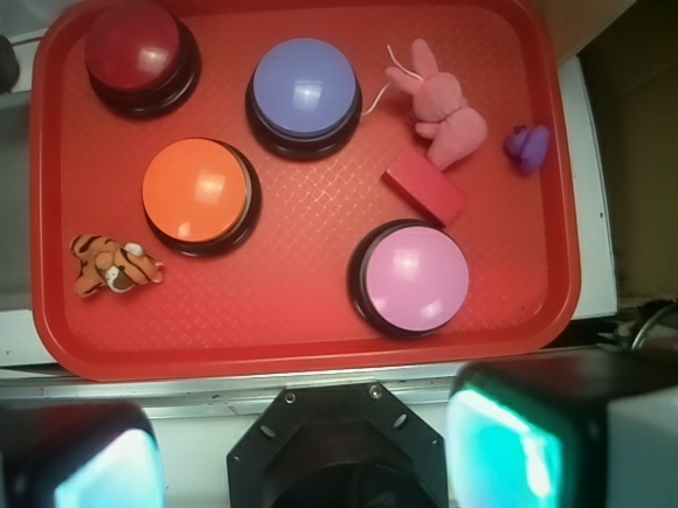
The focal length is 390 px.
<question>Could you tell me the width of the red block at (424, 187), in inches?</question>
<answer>I'd estimate 1.2 inches.</answer>
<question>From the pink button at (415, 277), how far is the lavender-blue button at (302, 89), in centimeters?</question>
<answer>Close to 14.6 centimeters.</answer>
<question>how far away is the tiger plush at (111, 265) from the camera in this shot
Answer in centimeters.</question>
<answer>It's about 25.3 centimeters away.</answer>
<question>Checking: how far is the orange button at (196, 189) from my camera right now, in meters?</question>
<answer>Estimated at 0.251 meters.</answer>
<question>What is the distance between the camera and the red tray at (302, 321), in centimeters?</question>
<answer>It's roughly 28.1 centimeters from the lens.</answer>
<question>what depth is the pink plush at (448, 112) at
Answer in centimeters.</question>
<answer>Depth: 25.8 centimeters.</answer>
